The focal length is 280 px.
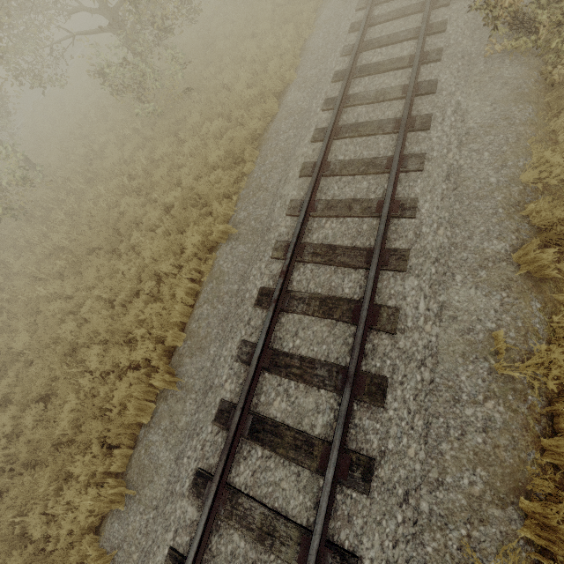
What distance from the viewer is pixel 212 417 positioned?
470 centimetres

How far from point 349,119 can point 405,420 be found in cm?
623

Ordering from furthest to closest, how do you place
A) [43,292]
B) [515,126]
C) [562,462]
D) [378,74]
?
1. [43,292]
2. [378,74]
3. [515,126]
4. [562,462]

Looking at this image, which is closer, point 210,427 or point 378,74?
point 210,427

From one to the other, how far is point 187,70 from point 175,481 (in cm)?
1445

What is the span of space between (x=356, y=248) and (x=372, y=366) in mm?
1998

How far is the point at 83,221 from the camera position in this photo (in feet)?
32.4

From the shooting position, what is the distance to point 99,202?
9.72 m

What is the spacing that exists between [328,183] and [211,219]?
9.76ft

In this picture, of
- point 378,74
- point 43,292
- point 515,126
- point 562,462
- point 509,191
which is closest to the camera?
point 562,462

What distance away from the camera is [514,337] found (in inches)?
150

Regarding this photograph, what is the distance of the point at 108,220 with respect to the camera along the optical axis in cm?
930

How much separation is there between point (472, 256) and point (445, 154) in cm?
213

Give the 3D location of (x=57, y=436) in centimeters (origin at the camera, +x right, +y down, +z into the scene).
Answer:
(-500, 345, 629)

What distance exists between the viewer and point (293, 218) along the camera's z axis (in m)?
5.87

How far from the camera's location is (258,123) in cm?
834

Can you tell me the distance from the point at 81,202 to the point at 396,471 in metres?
12.6

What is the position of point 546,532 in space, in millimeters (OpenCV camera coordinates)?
(2821, 2671, 3004)

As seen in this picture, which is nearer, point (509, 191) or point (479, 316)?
point (479, 316)

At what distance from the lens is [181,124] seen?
10.4 m

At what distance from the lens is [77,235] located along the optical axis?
870cm

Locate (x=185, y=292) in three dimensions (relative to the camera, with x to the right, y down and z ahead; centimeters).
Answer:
(-226, 24, 661)

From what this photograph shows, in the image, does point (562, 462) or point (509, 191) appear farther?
point (509, 191)
